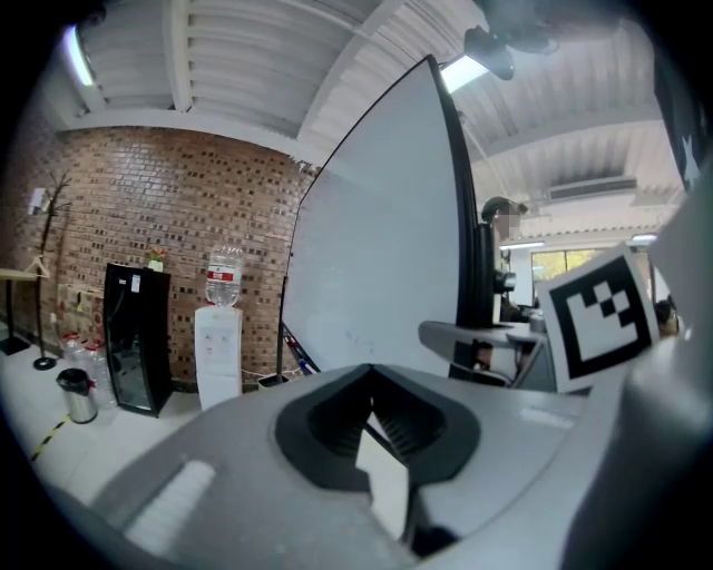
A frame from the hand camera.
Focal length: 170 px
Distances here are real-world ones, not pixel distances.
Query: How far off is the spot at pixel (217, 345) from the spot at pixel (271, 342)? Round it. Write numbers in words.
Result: Nineteen inches
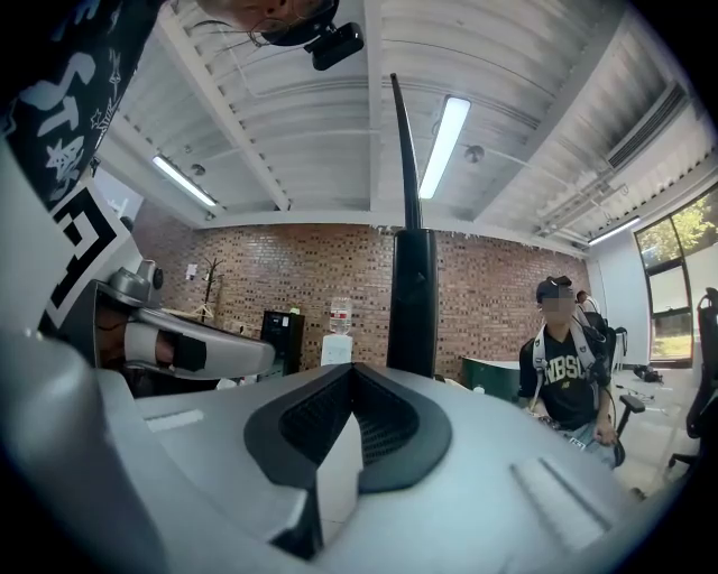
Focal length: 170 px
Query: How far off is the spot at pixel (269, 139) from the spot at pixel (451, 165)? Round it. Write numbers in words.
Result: Seventy-one inches
